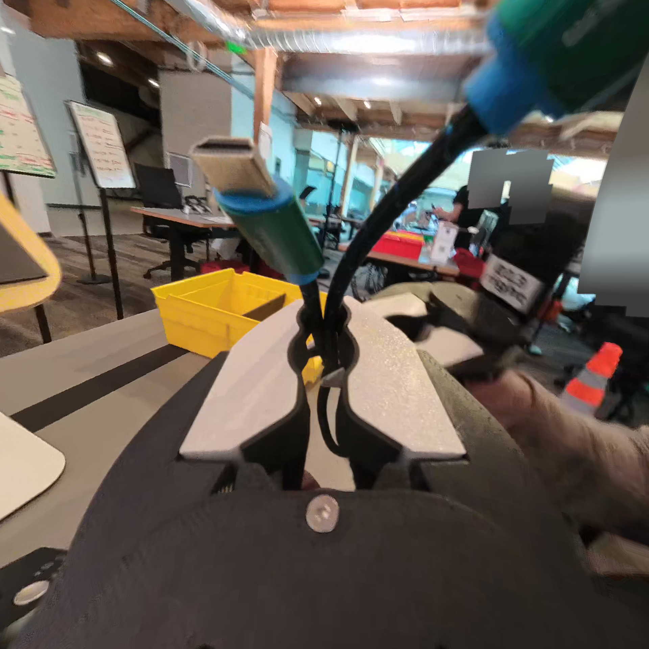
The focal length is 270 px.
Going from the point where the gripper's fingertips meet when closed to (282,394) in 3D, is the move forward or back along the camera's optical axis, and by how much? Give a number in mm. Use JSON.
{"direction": "back", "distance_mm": 66}

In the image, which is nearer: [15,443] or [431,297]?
[431,297]

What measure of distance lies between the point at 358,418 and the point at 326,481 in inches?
10.71

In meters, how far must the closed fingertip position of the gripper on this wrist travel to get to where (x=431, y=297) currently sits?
0.104

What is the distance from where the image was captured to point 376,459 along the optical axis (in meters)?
0.068

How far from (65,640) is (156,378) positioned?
0.428m

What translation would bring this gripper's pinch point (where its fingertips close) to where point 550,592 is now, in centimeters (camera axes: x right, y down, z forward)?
(3.3, 5.1, -10.2)

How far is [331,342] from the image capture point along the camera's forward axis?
12.3 centimetres

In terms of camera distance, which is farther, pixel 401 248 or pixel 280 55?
pixel 280 55

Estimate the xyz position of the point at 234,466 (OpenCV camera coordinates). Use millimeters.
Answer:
(-20, 32, 61)

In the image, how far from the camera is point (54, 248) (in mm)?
3263

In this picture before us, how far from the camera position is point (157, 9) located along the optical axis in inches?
155.19

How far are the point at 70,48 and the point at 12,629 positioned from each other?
27.613ft

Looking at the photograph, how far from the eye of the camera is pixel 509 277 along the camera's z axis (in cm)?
19.6

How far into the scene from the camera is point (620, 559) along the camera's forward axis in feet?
0.900

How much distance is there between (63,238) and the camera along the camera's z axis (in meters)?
3.688

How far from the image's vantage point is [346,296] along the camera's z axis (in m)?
0.123

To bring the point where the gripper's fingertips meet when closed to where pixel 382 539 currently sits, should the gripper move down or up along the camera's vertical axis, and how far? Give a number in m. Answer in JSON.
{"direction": "down", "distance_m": 0.047}

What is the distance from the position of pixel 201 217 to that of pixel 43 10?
5.927m

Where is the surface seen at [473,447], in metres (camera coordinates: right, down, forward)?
(0.035, 0.029, 0.064)

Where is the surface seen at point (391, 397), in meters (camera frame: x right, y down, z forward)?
(0.019, 0.020, 0.076)

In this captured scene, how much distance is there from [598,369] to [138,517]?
1447 mm

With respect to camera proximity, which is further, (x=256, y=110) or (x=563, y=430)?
(x=256, y=110)

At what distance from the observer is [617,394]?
2.104 metres

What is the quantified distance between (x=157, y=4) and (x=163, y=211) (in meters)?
4.113

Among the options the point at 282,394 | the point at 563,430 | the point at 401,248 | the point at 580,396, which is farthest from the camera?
the point at 401,248

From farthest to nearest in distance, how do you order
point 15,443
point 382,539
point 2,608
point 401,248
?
1. point 401,248
2. point 15,443
3. point 2,608
4. point 382,539
